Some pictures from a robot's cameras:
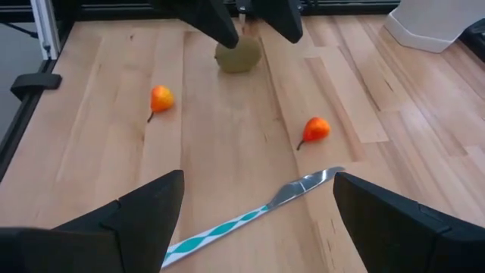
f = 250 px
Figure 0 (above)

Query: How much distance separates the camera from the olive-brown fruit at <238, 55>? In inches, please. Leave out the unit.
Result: 14.3
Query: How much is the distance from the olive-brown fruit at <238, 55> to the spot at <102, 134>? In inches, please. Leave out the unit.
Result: 8.5
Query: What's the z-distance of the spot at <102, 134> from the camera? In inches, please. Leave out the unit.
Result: 12.2
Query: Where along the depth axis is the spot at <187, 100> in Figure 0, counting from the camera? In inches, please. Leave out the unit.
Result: 13.8
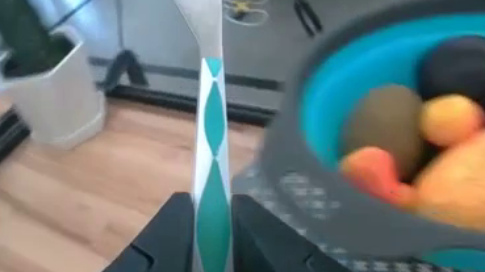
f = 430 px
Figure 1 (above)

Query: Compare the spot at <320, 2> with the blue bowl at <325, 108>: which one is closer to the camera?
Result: blue bowl at <325, 108>
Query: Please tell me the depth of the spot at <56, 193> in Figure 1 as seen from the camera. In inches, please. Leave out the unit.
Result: 22.5
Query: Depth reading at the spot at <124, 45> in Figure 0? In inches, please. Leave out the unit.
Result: 16.3
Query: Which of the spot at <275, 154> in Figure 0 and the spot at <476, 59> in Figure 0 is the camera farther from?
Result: spot at <476, 59> in Figure 0
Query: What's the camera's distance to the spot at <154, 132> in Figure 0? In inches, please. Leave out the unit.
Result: 12.4
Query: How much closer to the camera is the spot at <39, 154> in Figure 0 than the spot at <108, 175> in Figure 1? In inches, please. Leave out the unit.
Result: 11.3
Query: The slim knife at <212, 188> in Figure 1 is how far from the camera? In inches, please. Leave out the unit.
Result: 4.2
